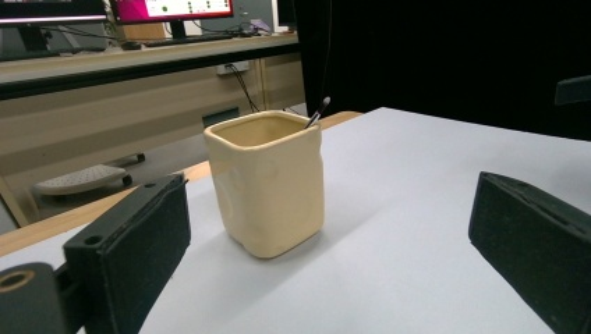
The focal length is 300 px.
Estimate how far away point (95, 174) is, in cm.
163.6
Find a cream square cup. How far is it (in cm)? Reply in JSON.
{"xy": [265, 157], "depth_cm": 22.1}
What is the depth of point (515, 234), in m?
0.08
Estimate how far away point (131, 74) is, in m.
0.97
